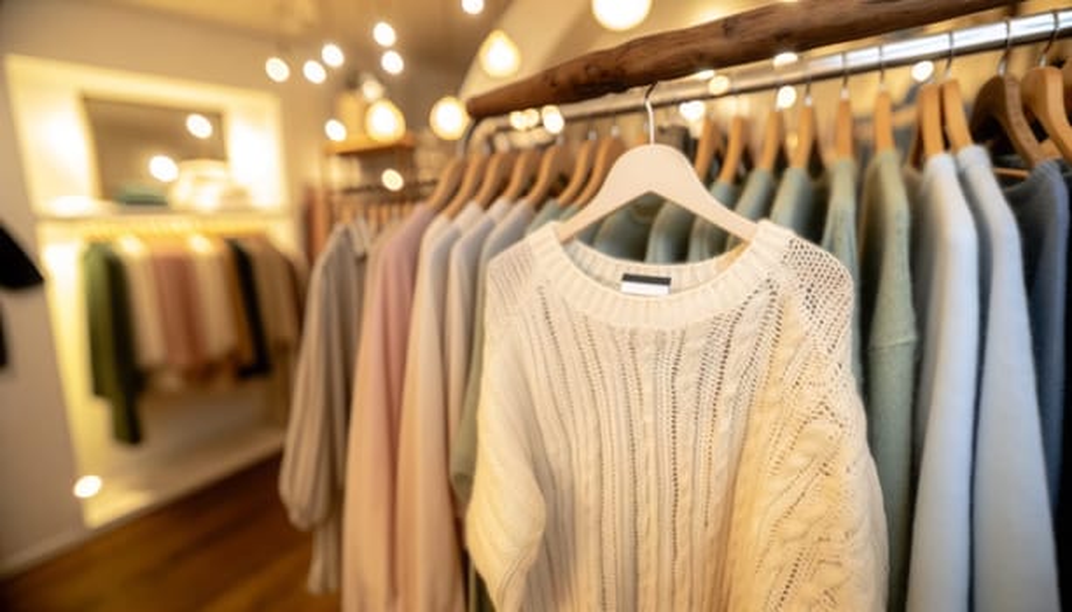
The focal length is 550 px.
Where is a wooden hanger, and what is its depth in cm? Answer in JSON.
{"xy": [1004, 114], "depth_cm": 65.9}
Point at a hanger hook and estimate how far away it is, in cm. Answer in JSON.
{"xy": [651, 114], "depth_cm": 69.2}
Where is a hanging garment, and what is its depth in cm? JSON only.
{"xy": [326, 403], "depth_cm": 110.8}
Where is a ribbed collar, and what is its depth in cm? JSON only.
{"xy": [684, 280], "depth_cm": 67.1}
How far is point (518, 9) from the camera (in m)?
1.526
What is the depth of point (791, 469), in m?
0.583
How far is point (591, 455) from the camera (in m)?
0.710
